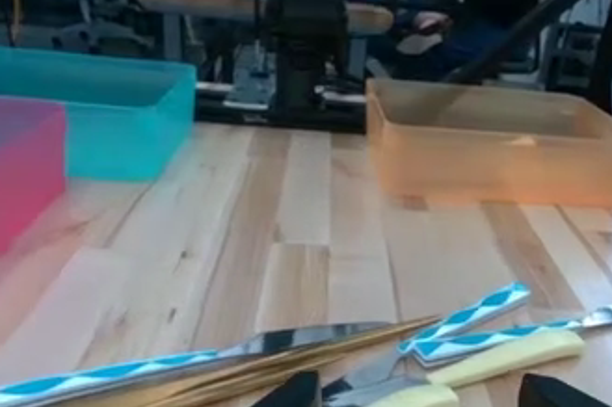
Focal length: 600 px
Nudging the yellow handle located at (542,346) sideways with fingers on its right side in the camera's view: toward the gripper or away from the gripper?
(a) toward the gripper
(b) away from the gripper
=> (a) toward the gripper
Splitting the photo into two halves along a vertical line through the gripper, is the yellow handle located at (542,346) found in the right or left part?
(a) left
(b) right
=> (b) right
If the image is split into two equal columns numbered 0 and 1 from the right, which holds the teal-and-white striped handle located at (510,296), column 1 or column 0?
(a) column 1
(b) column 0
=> (b) column 0
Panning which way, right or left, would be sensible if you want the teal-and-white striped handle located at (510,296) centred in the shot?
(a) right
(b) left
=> (a) right
